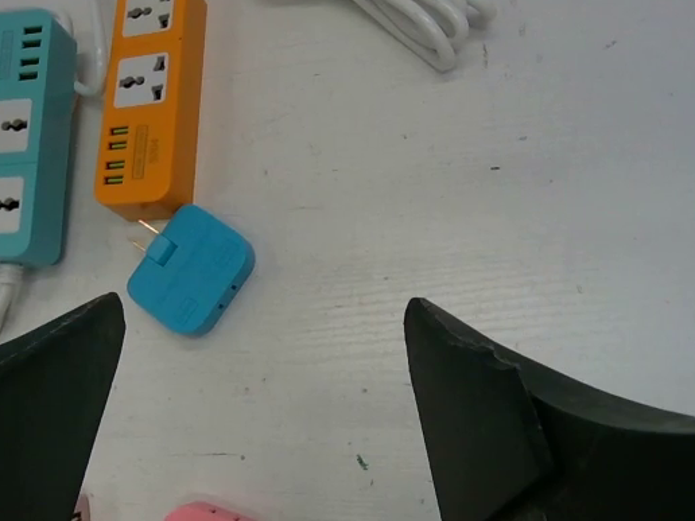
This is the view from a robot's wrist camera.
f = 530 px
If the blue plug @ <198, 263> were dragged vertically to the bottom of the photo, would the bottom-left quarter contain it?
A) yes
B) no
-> A)
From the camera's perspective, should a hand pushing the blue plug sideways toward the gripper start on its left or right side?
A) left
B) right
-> A)
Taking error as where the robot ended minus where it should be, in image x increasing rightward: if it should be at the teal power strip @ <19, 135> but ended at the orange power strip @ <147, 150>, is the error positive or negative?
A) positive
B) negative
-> A)
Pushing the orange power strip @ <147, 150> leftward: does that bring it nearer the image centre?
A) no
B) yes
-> A)
